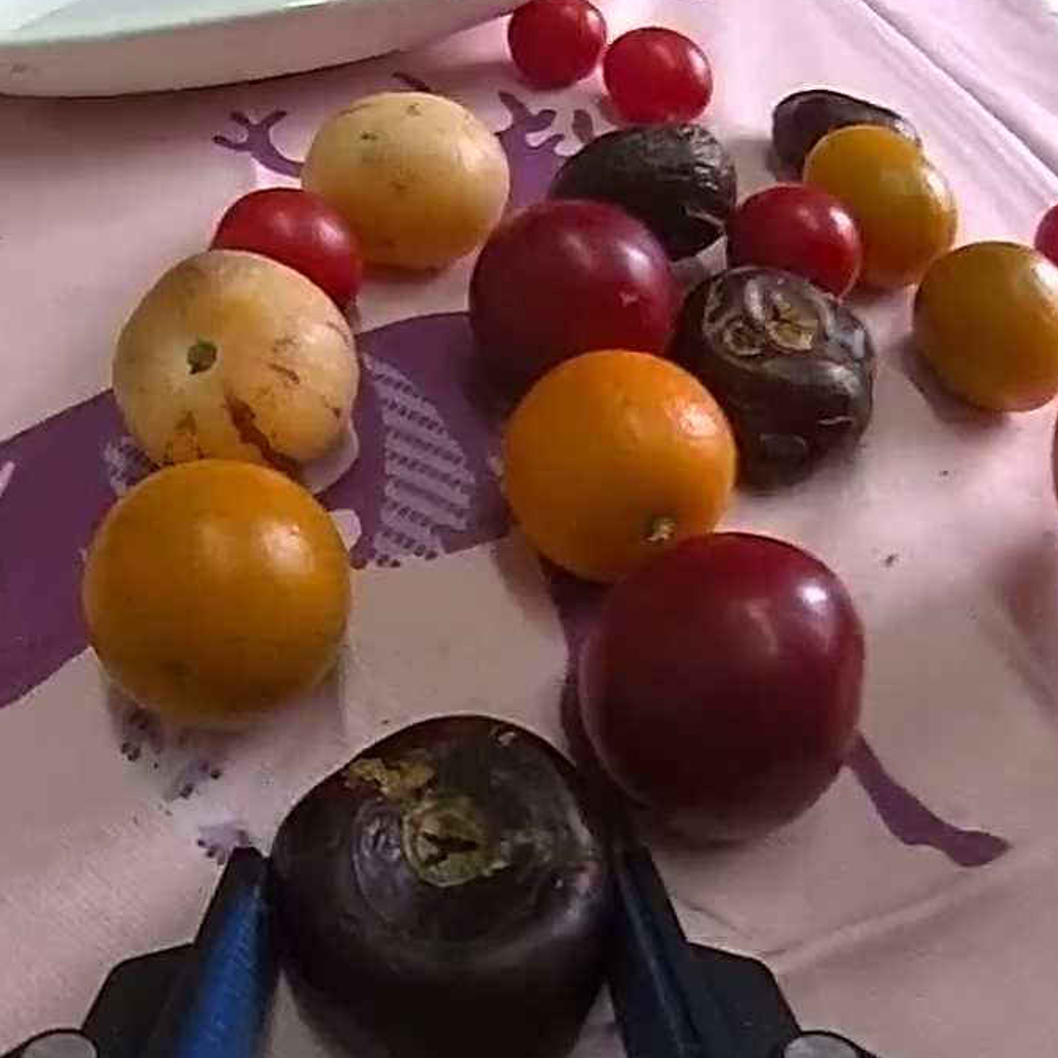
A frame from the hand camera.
<question>Do you think the red plum is too wide for the gripper fingers if they open to 70 millimeters?</question>
<answer>no</answer>
<question>Right or left: which way would the red plum need to move to be horizontally centred in the frame?</question>
<answer>left</answer>
